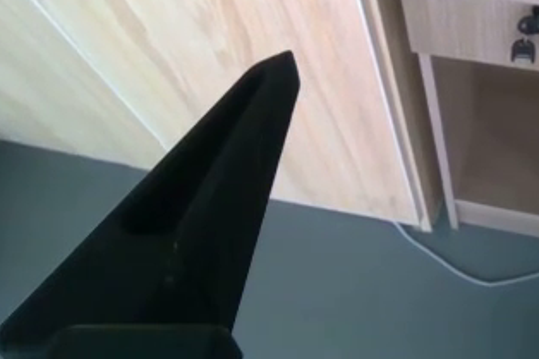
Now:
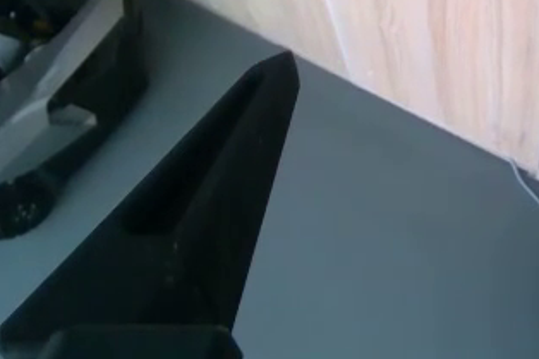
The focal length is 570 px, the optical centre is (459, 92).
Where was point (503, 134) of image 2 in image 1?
[373, 201]
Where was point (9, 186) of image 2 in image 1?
out of view
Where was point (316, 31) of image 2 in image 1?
[139, 144]
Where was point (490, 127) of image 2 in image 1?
[357, 198]
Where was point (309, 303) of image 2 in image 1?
out of view
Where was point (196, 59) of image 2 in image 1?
[11, 201]
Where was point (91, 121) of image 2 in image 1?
out of view
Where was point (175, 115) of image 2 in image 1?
out of view
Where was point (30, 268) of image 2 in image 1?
out of view
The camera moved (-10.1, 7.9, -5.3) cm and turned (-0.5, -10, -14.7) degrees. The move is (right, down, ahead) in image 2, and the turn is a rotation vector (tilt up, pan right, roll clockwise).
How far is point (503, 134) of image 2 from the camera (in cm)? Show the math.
Same point in image 1: (373, 201)
Lens distortion: small
With the camera's turn undone = (373, 201) rotated by (0.5, 10, 14.7) degrees = (448, 182)
Disparity in x = 448 - 503 = -55 px
Pixels from centre = 448 - 459 = -11 px
Depth = (focal length * move right - pixels from centre * move ahead) / disparity = (570 * (-10.1) - (-11) * (-5.3)) / (-55) = (-5757 - 58.3) / (-55) = -5815.3 / (-55) = 105.7 cm
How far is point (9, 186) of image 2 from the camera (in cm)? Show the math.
Same point in image 1: out of view, so can't triangulate
Estimated depth ~ 106.4 cm
